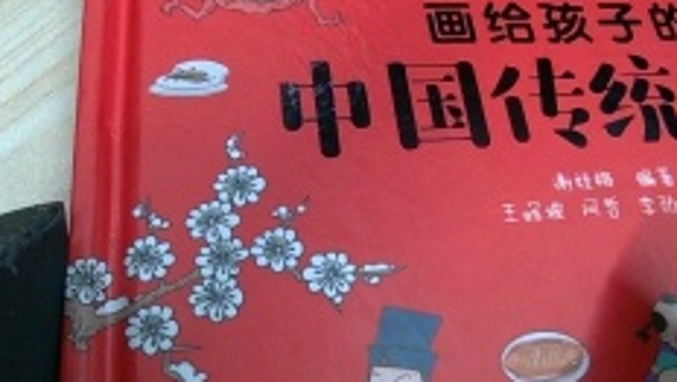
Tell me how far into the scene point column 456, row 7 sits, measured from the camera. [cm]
10.9cm

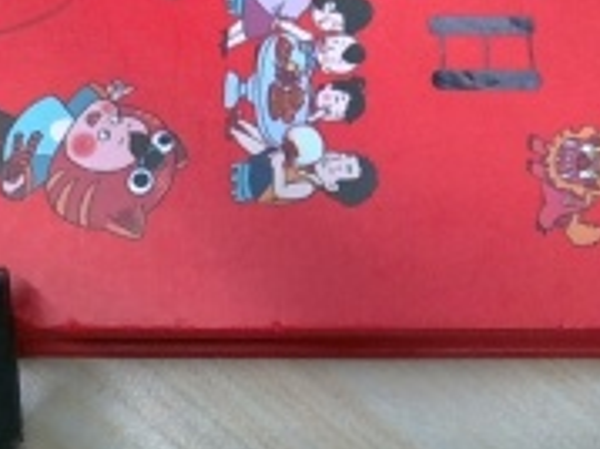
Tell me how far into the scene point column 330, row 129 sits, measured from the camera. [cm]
9.1cm

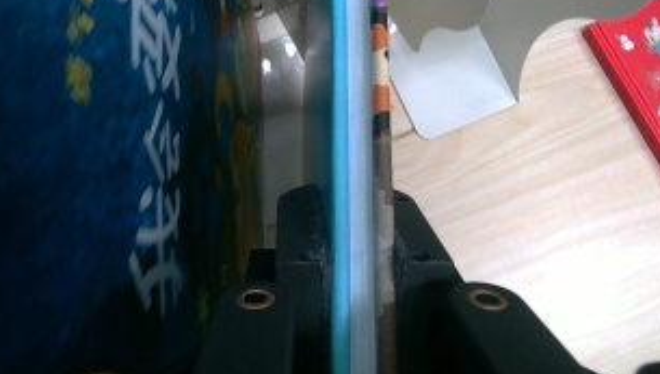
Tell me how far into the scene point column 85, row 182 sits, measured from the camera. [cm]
8.1cm

